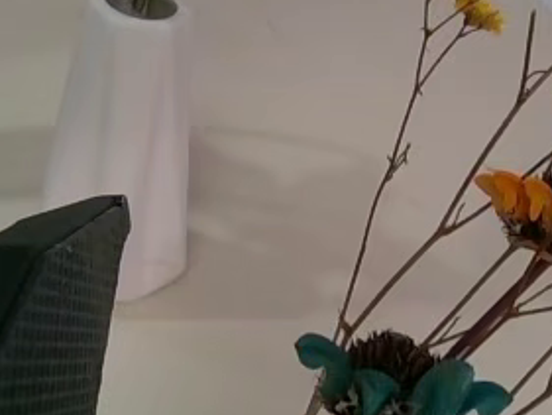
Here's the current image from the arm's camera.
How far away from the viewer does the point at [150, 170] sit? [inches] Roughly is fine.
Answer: 14 in
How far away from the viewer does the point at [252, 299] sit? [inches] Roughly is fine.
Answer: 17 in
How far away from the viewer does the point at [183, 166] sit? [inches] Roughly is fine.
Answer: 15 in
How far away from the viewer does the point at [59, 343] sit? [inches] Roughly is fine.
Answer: 3 in
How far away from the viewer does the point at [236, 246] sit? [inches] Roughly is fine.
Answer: 18 in
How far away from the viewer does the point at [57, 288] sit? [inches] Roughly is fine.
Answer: 3 in
